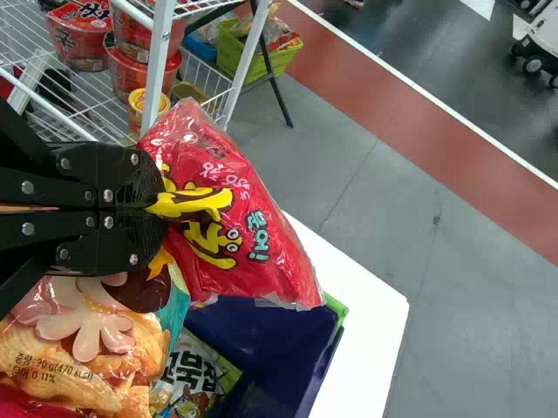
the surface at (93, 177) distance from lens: 15 cm.
